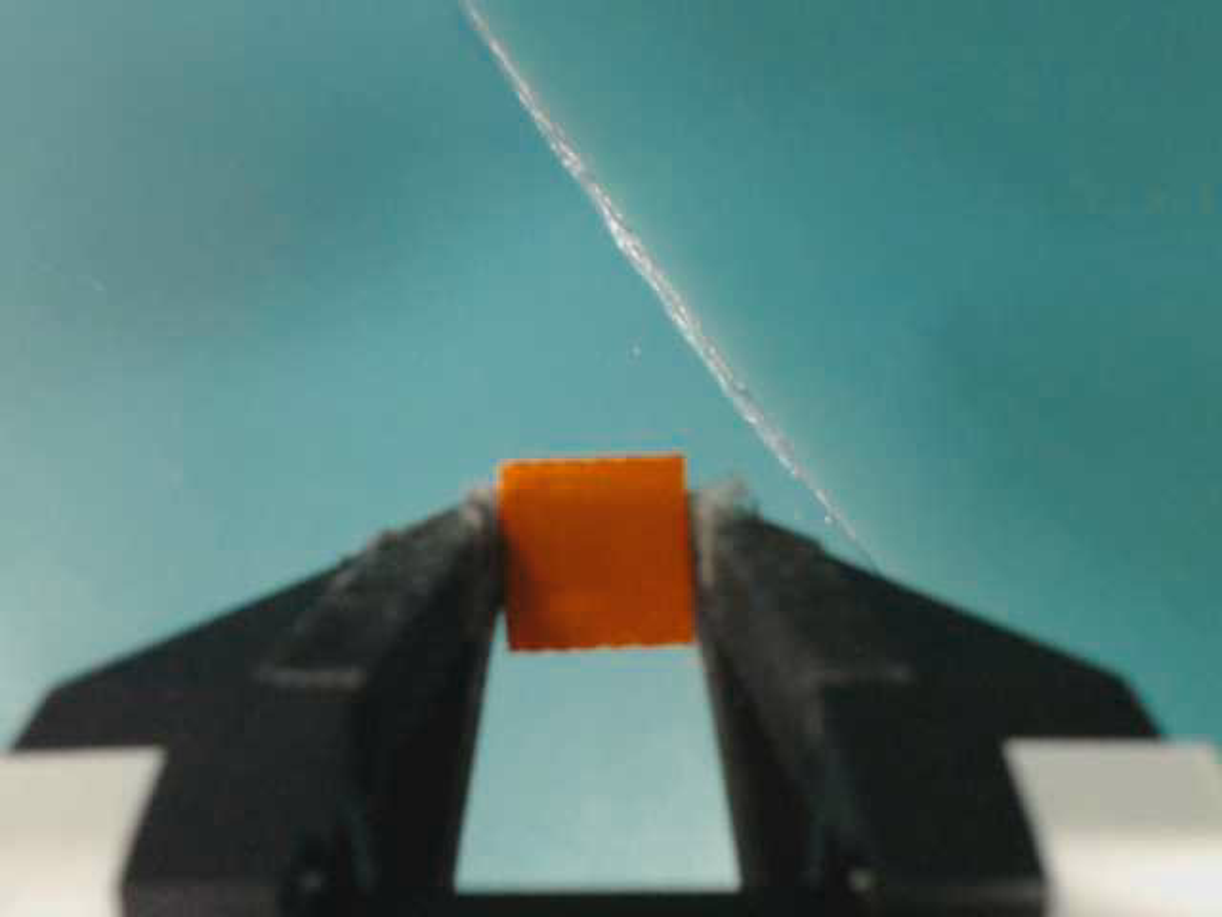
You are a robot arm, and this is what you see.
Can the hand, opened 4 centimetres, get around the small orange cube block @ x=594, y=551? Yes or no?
yes
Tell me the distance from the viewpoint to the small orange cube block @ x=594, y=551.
roughly 15.3 centimetres
